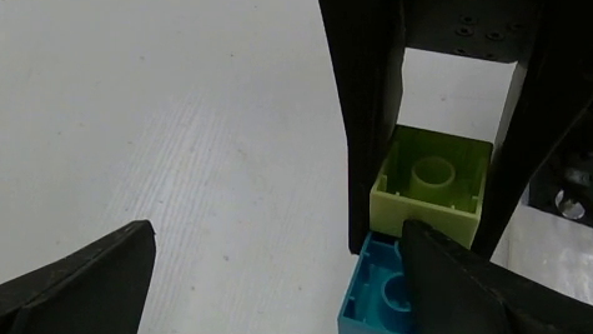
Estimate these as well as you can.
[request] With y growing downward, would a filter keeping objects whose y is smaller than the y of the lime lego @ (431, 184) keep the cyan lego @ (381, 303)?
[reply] no
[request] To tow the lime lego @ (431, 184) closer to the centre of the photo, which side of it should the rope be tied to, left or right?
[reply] left
